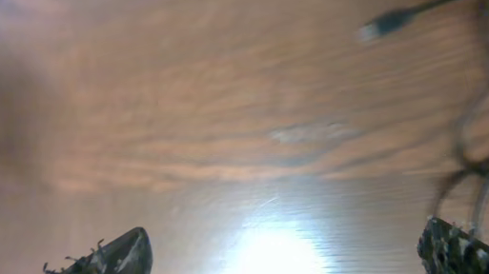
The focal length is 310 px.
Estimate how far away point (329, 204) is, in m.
0.30
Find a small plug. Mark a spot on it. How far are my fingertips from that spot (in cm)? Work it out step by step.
Where the fingertips would meet: pixel (276, 253), depth ≈ 9.5 cm
Small plug: pixel (397, 17), depth ≈ 27.6 cm
Ahead = object depth - fingertip depth = 27.6 - 9.5 = 18.1 cm
Right of the fingertips ≈ 10.8 cm
Down from the fingertips ≈ -14.5 cm
Distance = √(ahead² + right² + down²) = √(18.1² + 10.8² + (-14.5)²) = 25.6 cm
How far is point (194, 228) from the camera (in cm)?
33.3
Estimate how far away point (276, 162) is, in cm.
30.8
